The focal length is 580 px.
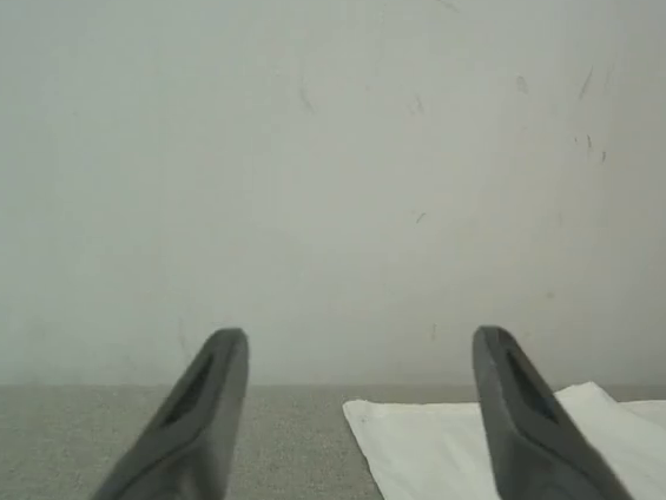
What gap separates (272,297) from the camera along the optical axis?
0.594 meters

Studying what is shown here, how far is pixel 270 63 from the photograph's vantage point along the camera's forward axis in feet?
1.699

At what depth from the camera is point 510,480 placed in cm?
8.0

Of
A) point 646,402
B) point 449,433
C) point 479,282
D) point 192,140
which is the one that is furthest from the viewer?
point 479,282

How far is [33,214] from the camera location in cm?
55.4

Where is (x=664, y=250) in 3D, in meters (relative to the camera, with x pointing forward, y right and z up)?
(0.603, 0.356, -0.001)

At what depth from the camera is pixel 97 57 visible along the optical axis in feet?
1.674

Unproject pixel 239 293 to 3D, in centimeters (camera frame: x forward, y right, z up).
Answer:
(59.1, -9.2, -4.3)

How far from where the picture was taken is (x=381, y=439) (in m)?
0.413

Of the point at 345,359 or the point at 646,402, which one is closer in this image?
the point at 646,402

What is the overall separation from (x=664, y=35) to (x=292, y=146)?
36.4cm

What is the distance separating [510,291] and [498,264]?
1.42 inches

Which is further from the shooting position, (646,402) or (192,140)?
(192,140)

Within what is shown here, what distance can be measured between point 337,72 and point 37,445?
1.226ft

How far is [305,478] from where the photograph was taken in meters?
0.372

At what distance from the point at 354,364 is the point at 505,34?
1.181 ft

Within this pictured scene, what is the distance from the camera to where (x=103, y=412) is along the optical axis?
453 mm

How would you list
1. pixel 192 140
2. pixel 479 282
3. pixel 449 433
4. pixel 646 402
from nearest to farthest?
pixel 449 433 → pixel 646 402 → pixel 192 140 → pixel 479 282

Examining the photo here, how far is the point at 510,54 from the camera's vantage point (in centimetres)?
52.6

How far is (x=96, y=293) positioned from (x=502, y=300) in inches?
16.11

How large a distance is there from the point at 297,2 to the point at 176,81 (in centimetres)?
12.5

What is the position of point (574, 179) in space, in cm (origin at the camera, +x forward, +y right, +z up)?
(57.0, 24.1, 7.1)
